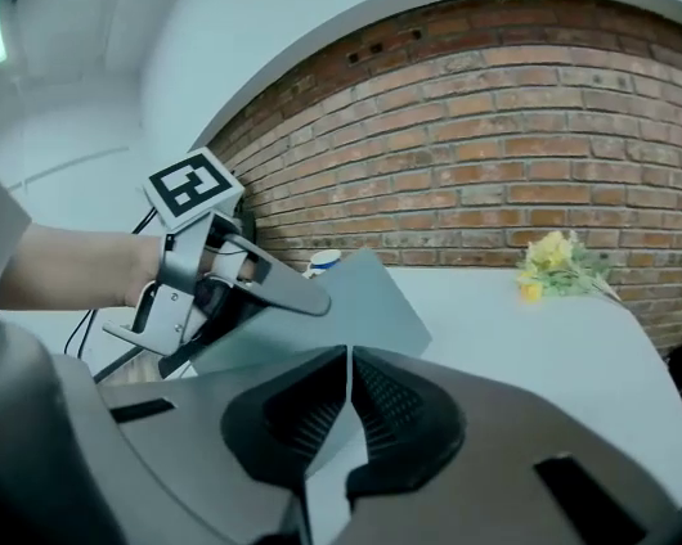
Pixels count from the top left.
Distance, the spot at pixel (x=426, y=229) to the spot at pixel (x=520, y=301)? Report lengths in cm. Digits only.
32.5
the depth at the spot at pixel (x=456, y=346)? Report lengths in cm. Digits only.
25.4
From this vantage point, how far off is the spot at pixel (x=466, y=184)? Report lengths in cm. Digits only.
41.2
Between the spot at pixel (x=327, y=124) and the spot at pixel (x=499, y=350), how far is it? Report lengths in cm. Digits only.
72.4
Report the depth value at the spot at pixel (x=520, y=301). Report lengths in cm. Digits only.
27.3
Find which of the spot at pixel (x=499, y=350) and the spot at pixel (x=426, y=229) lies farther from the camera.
spot at pixel (x=426, y=229)
